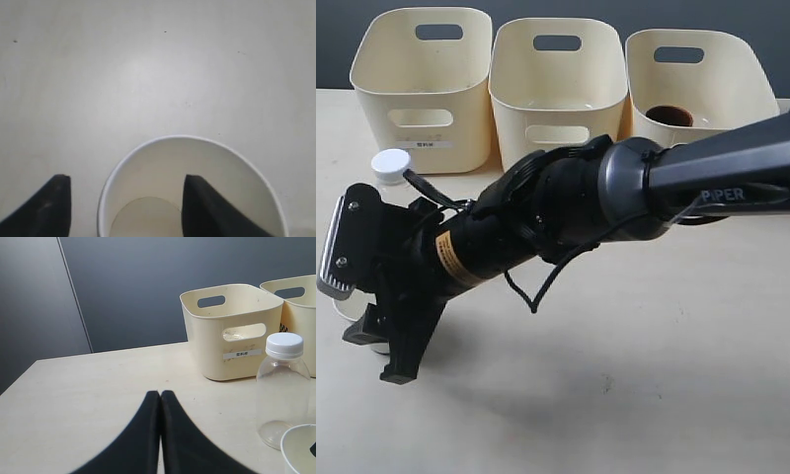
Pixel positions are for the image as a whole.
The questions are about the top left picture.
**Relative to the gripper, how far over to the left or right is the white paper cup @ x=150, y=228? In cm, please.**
1.4 centimetres right

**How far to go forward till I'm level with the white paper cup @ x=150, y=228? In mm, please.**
Around 56 millimetres

